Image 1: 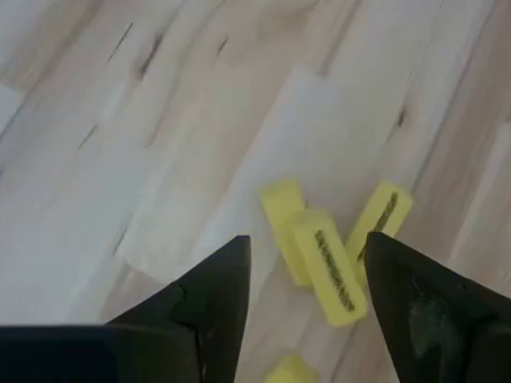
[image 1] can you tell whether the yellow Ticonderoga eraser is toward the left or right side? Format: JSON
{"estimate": "right"}
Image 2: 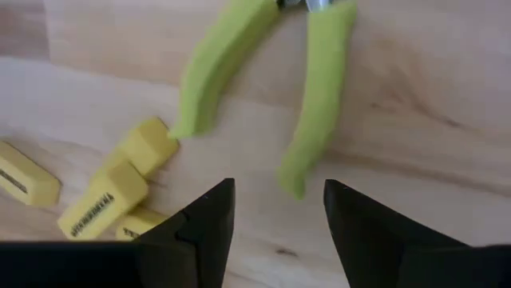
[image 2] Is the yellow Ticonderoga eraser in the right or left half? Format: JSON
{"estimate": "left"}
